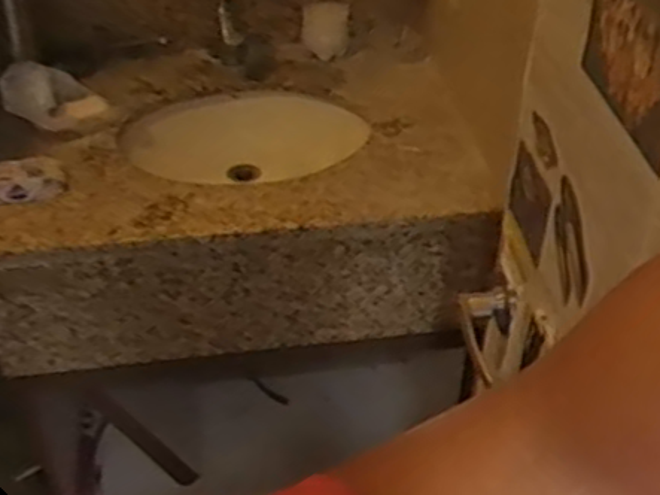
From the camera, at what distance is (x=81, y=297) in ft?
4.218

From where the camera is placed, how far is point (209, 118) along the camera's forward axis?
1.536 m

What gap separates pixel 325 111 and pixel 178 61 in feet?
0.873

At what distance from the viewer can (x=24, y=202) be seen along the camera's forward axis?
1.271 meters

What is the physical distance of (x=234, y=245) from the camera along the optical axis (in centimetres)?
127.8

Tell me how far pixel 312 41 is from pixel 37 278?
69.0 cm

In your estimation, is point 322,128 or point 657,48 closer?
point 657,48

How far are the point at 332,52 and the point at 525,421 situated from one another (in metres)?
1.503

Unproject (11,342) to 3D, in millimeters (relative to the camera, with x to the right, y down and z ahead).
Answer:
(-457, 136, 1307)

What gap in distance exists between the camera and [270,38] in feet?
5.330

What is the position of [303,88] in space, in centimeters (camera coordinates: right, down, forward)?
(-4.6, -27.6, 156.6)

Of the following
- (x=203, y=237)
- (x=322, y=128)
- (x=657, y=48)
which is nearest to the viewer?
(x=657, y=48)

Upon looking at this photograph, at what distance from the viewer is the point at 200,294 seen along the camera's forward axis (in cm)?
132.8

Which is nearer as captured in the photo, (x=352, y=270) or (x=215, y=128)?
(x=352, y=270)

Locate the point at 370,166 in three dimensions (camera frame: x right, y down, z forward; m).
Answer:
(0.063, -0.127, 1.406)

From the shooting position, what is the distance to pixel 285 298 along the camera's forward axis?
1.368 metres

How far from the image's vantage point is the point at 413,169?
142.4 cm

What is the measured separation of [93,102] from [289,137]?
1.168 feet

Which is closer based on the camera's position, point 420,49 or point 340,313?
point 340,313

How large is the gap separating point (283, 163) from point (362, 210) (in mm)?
355

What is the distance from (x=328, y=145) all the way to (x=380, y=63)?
180 millimetres

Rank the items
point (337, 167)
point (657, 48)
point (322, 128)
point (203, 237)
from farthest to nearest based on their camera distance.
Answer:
point (322, 128), point (337, 167), point (203, 237), point (657, 48)

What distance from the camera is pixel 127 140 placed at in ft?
4.744
